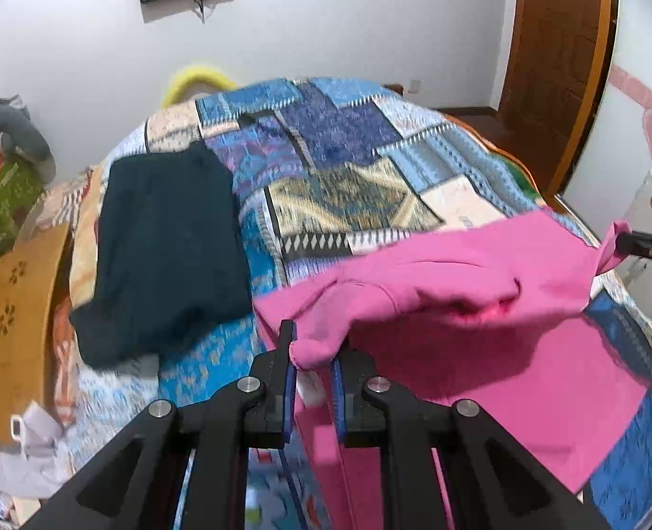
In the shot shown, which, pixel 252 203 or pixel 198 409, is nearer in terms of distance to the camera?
pixel 198 409

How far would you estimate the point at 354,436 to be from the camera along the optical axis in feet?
0.23

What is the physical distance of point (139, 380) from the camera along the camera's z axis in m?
0.29

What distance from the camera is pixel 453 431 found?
0.218ft

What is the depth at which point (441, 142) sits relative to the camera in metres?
0.48

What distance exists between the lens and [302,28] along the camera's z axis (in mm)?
1049

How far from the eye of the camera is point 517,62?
1.38m

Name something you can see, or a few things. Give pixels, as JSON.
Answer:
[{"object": "wooden door", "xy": [556, 60]}, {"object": "cardboard box", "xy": [13, 320]}]

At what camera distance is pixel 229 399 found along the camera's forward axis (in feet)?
0.24

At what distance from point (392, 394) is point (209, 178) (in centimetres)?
35.6

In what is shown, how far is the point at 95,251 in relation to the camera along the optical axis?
0.38 meters

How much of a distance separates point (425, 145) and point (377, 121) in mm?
121

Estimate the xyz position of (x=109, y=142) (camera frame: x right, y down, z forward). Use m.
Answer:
(-1.070, -0.601, 1.048)

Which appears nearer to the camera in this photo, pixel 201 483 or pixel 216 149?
pixel 201 483

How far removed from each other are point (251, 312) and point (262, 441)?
213mm

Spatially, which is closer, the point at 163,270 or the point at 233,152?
the point at 163,270

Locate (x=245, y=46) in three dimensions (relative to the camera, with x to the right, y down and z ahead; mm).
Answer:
(-360, -1009, 1026)

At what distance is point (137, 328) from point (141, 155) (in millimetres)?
283
